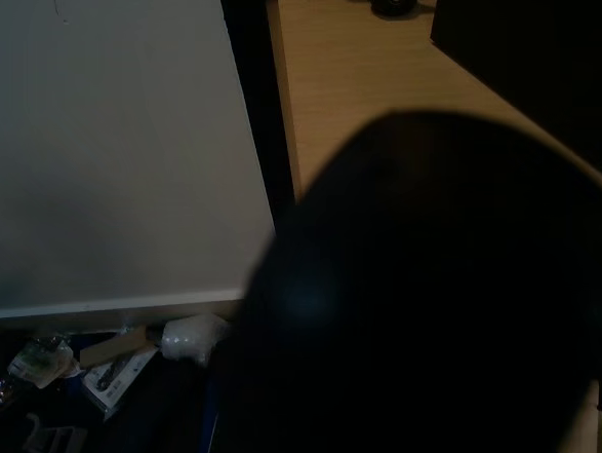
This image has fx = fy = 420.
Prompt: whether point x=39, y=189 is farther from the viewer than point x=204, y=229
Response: No

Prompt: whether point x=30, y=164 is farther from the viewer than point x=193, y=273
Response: No

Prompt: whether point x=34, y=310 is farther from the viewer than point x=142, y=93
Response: Yes

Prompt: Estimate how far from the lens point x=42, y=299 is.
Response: 25.3 inches from the camera.

